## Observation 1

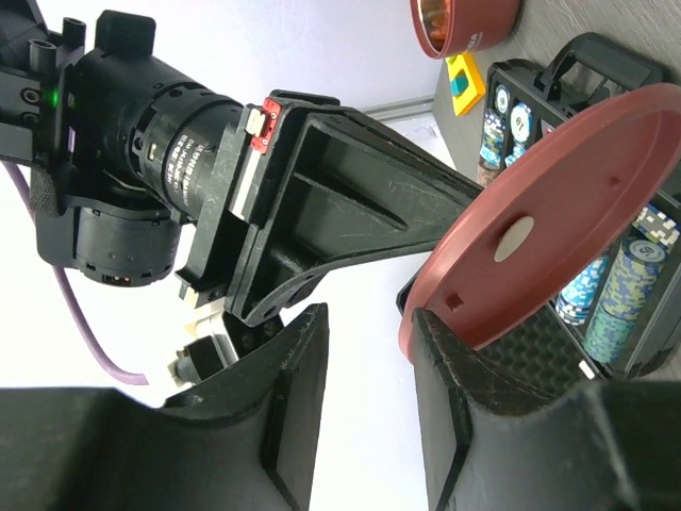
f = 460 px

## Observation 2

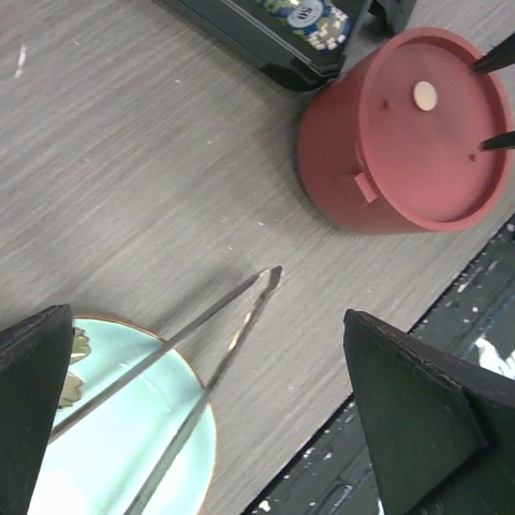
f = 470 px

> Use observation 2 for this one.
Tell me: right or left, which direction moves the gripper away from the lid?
Left.
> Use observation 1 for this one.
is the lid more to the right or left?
Right.
